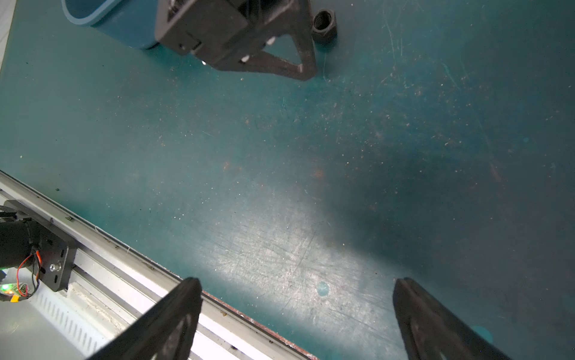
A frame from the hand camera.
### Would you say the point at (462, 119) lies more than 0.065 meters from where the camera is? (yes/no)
yes

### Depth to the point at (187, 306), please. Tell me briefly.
About 0.08 meters.

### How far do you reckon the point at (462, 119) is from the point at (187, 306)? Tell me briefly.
roughly 0.21 meters

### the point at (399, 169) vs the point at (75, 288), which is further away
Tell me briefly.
I think the point at (75, 288).

